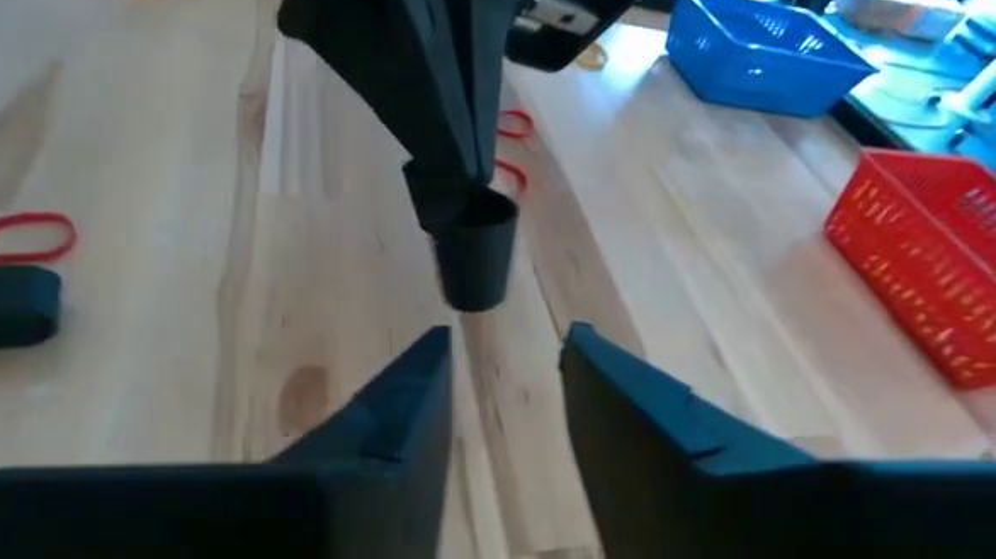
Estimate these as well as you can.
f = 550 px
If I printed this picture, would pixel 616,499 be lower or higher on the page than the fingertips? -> lower
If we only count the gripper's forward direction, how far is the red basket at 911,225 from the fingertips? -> ~8 in
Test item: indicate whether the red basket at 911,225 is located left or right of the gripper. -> right
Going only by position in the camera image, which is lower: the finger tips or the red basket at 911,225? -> the finger tips
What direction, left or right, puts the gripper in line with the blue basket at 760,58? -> right
